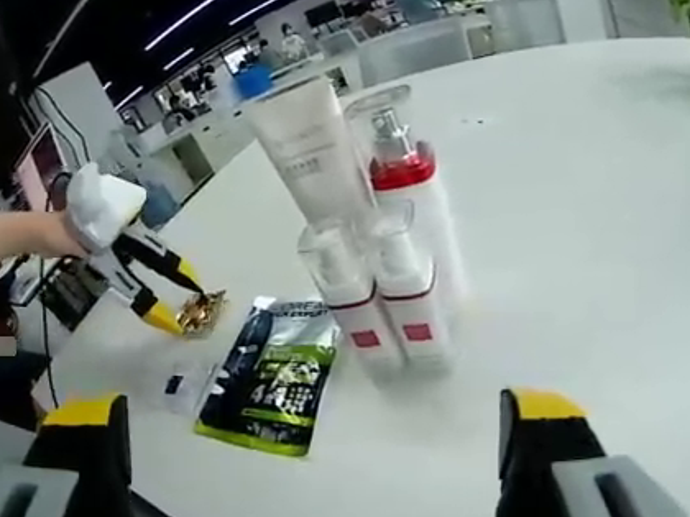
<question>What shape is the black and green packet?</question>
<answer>Flat and rectangular</answer>
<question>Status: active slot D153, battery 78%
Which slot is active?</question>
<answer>D153</answer>
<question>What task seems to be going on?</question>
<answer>Someone is using a hand-held gripper to pick up a small shiny item from the table.</answer>
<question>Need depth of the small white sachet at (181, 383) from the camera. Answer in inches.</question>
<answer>12.0 in.</answer>
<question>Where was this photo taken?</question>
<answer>At a white table in an office</answer>
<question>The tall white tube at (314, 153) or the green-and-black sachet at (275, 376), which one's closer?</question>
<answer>The tall white tube.</answer>
